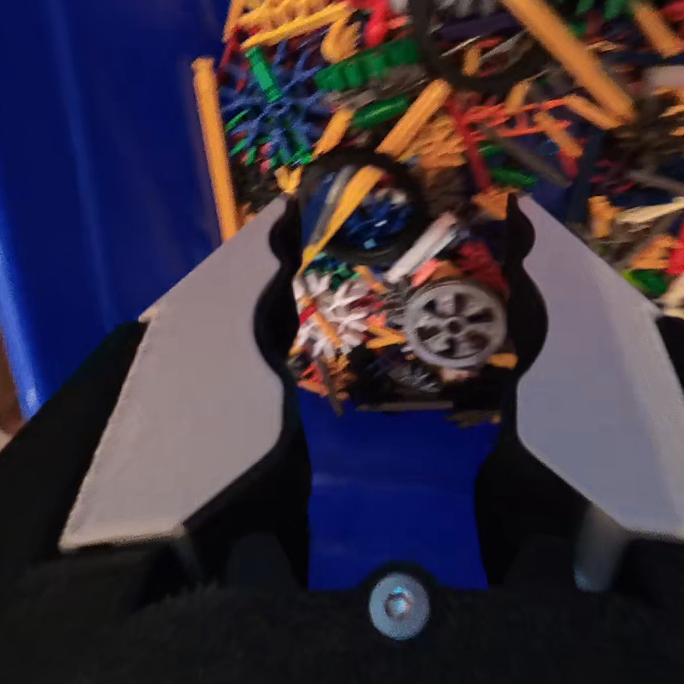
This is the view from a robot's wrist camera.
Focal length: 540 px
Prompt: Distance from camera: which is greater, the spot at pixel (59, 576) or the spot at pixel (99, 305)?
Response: the spot at pixel (99, 305)

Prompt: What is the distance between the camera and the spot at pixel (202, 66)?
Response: 16.6 cm

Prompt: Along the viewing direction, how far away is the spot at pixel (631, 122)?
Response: 15.0 cm

